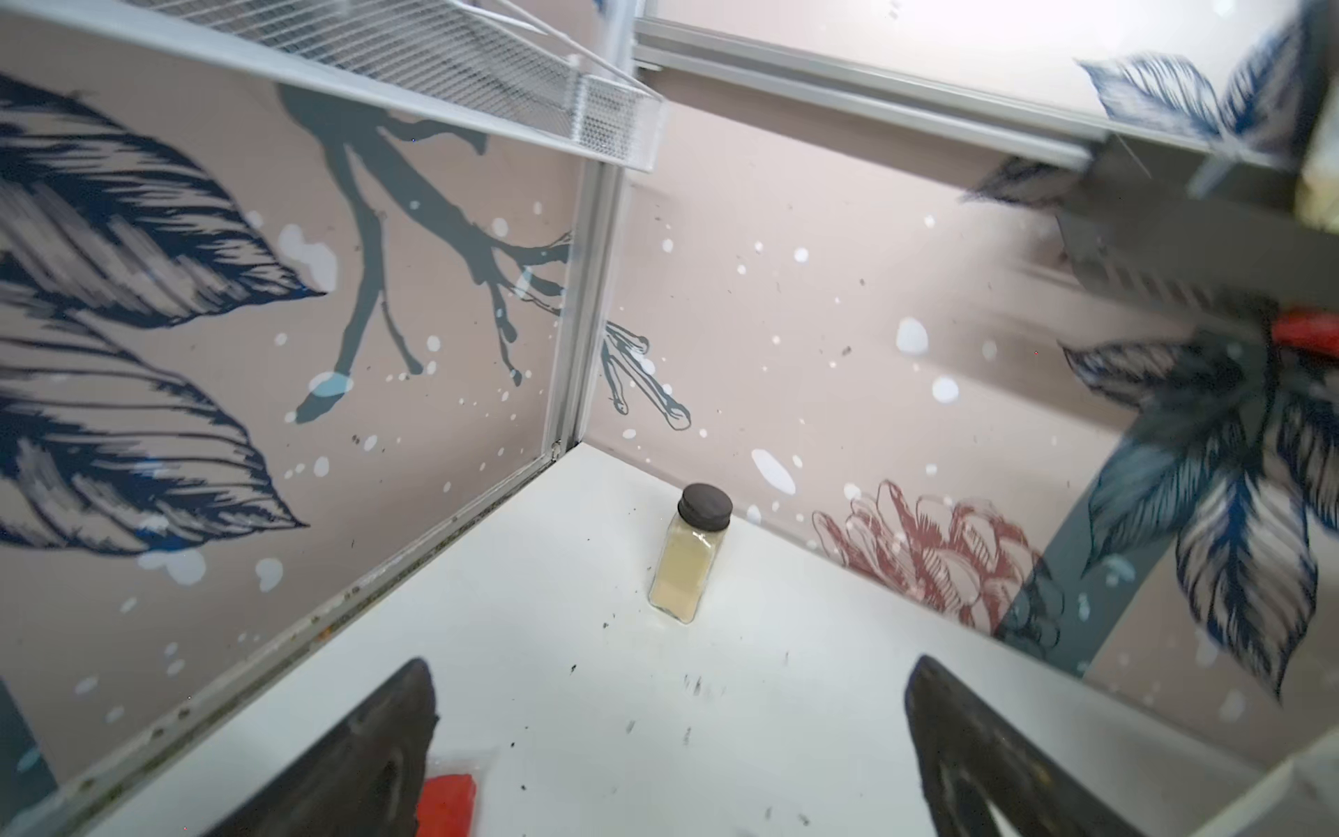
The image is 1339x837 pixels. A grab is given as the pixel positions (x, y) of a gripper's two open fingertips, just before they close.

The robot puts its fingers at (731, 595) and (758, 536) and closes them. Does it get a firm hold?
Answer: No

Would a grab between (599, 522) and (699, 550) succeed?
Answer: No

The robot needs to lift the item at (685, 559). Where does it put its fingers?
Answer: [[660, 515], [734, 547]]

